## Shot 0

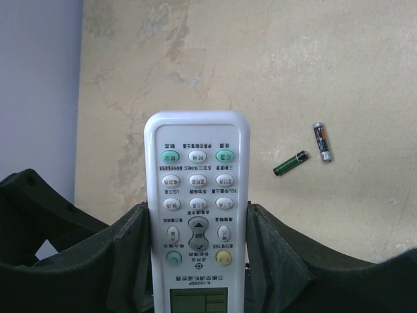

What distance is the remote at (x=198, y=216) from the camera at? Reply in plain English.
5.3 inches or so.

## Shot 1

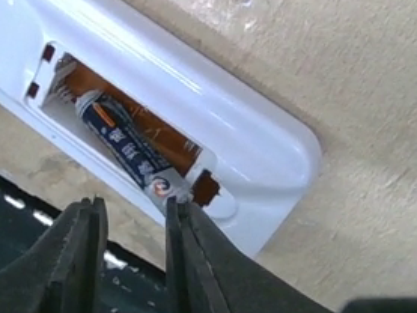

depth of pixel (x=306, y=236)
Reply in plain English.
I'd estimate 7.6 inches.

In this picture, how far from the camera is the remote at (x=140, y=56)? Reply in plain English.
I'd say 6.6 inches.

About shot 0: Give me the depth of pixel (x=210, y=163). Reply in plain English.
It's about 5.1 inches away.

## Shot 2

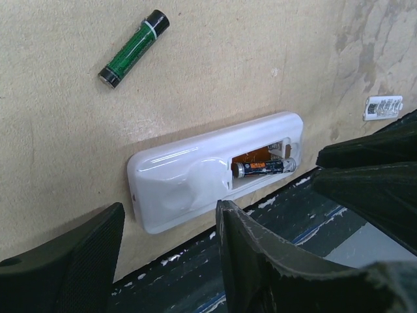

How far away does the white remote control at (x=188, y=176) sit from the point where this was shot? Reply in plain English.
That's 6.0 inches.

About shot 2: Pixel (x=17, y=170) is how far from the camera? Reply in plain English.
Depth: 4.7 inches.

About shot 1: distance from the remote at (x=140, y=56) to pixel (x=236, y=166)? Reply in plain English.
I get 1.5 inches.

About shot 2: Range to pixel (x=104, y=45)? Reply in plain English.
5.1 inches.

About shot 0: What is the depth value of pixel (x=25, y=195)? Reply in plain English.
Approximately 7.0 inches.

